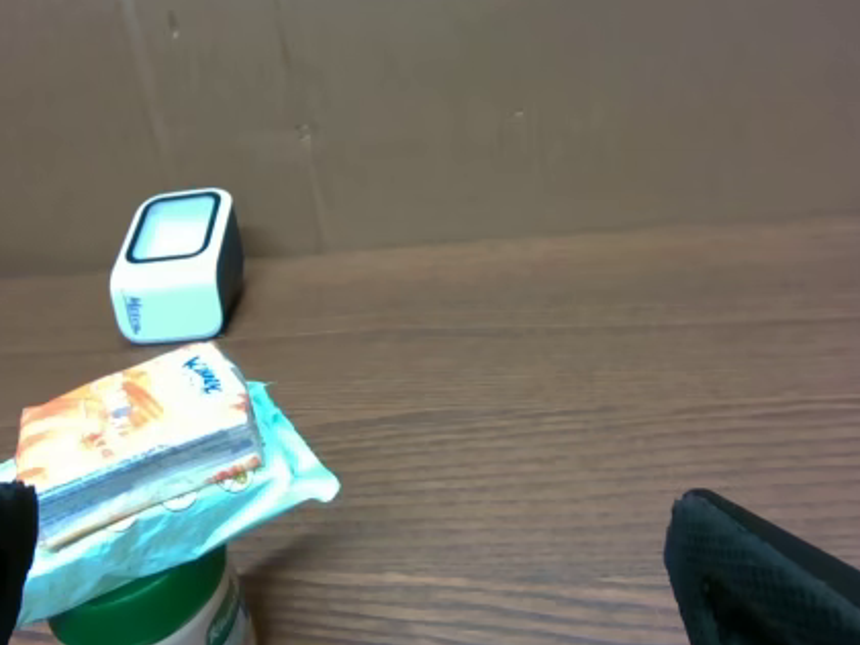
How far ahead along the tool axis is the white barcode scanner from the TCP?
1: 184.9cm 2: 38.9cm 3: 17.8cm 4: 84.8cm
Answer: 2
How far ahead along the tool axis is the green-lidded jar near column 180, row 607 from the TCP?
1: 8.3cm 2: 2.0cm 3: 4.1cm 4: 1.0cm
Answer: 1
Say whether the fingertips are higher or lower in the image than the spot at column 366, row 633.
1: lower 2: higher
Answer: 2
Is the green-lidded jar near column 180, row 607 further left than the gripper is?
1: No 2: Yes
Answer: 2
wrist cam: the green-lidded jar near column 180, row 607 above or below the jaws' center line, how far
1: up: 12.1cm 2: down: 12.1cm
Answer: 2
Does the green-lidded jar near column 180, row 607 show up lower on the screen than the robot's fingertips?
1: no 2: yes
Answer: 2
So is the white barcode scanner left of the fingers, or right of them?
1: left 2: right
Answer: 1
